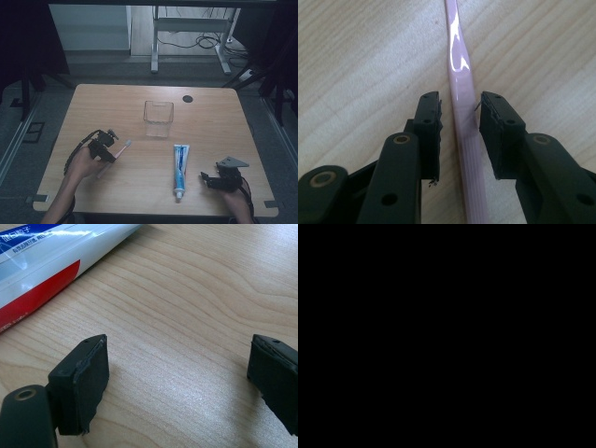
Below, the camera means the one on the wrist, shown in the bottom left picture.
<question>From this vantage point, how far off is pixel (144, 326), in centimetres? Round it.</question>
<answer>About 12 centimetres from the camera.</answer>
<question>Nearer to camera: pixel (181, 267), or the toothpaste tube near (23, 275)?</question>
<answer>The toothpaste tube near (23, 275) sits closer.</answer>
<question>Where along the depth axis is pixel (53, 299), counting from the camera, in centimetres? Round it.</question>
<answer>Close to 14 centimetres.</answer>
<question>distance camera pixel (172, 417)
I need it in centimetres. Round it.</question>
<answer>It's about 10 centimetres away.</answer>
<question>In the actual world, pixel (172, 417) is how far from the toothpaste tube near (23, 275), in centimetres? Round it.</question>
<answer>approx 11 centimetres</answer>
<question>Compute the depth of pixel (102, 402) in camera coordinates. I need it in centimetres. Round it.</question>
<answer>I'd say 10 centimetres.</answer>
